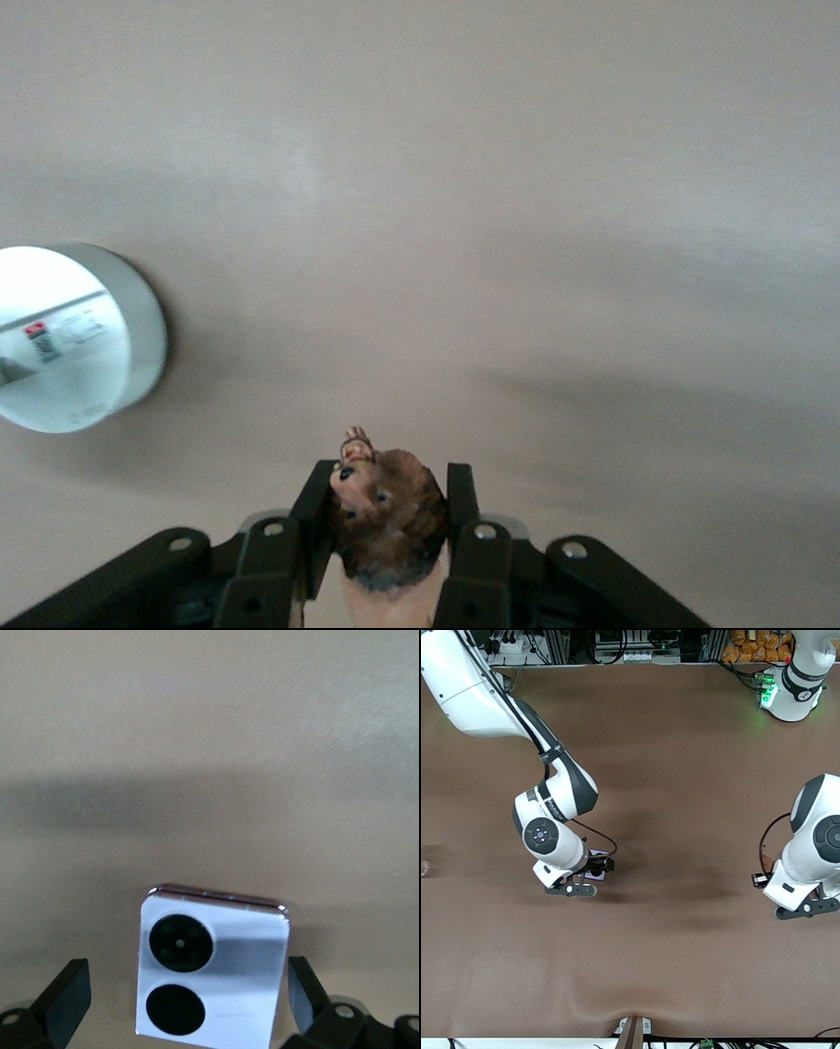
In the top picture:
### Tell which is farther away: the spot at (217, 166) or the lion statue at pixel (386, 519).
the spot at (217, 166)

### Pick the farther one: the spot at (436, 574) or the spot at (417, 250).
the spot at (417, 250)

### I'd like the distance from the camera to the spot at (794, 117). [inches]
10.7 inches

